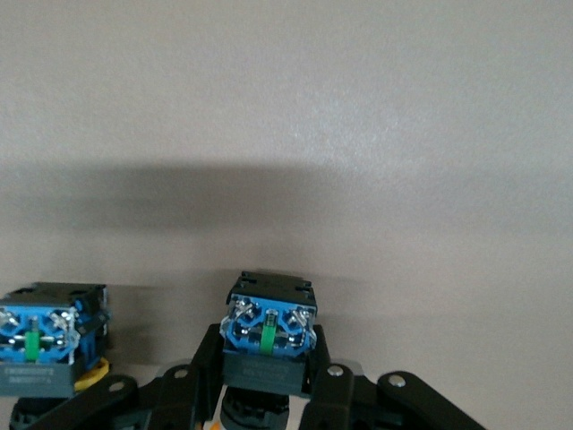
The 3D distance between the spot at pixel [217, 90] and the spot at pixel [363, 327] comes to 5.2 inches.
The 3D distance between the spot at pixel [101, 200] and the spot at pixel [348, 117] comes to 4.6 inches.
The spot at pixel [217, 90] has a depth from the camera of 6.0 inches.
The camera is separated from the spot at pixel [19, 46] by 5.7 inches.
The estimated depth of the spot at pixel [348, 117] from the camera is 6.1 inches.
The range from the camera to the spot at pixel [493, 359] is 7.0 inches.
The depth at the spot at pixel [359, 290] is 6.6 inches.
